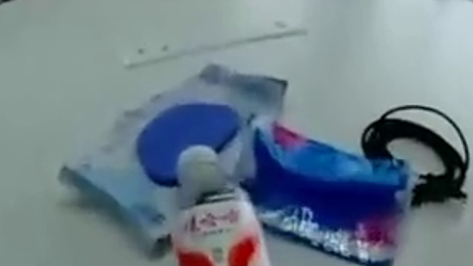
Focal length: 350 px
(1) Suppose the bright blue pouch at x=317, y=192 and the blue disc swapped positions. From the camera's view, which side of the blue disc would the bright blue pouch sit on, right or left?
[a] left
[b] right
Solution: a
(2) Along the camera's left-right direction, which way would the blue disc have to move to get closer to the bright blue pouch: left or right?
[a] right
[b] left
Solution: a
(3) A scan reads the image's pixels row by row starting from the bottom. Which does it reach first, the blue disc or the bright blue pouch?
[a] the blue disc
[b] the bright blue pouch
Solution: b
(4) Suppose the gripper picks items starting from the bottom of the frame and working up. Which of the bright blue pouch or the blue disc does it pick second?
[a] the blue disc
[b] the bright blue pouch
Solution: a
